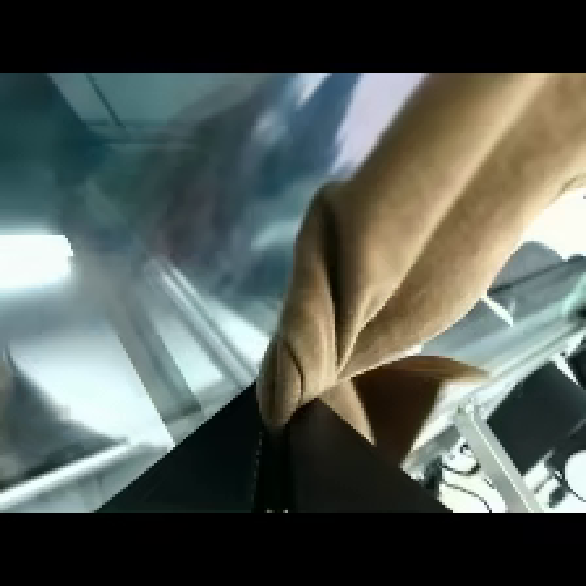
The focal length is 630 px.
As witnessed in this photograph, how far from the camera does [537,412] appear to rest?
0.675 meters

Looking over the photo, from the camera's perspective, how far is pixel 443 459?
0.725 m

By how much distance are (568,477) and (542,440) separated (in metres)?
0.054

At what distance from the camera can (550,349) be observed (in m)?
0.719

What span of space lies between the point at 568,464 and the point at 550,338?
0.139 meters

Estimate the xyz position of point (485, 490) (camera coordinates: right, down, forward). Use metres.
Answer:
(0.271, 0.240, 0.803)

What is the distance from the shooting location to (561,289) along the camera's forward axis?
23.93 inches

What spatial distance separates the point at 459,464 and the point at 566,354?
0.606 ft

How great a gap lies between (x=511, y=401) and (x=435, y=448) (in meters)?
0.103

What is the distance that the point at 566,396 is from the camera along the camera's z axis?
67.2 centimetres

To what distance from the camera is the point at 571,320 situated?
29.45 inches

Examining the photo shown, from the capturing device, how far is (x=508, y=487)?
52.1 centimetres

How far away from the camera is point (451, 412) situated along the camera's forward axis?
1.869ft

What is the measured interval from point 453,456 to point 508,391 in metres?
0.119

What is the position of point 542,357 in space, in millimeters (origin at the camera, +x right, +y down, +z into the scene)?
(300, 60, 698)

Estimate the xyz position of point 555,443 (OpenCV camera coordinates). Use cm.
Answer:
(29.9, 14.9, 66.5)

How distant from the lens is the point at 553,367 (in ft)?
2.284
